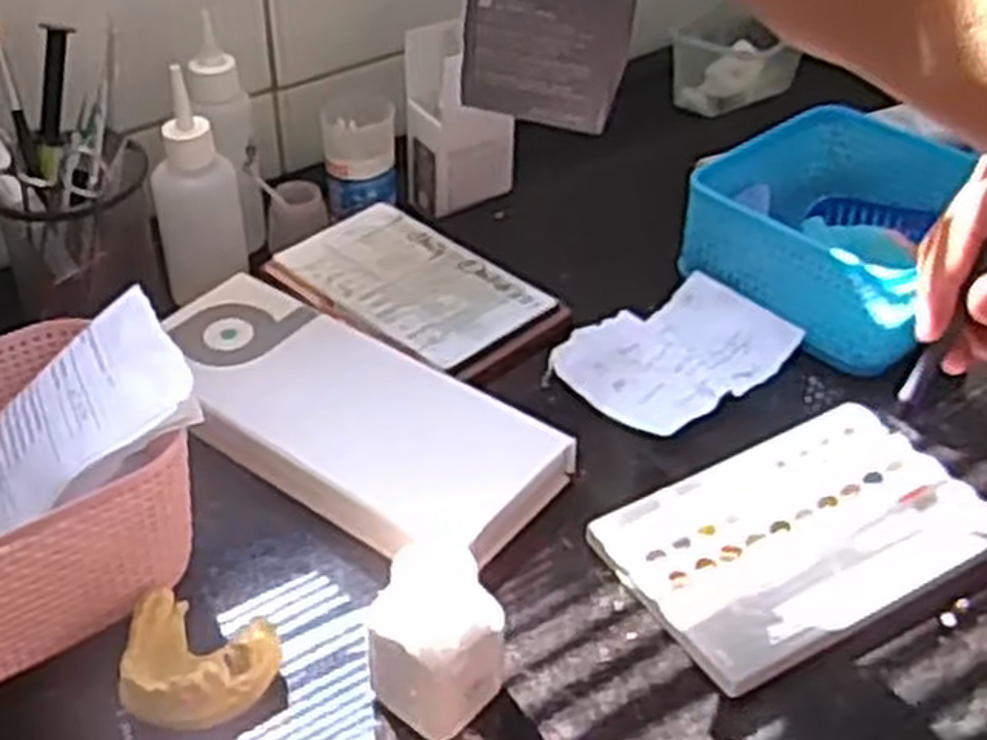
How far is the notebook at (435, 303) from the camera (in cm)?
63.8
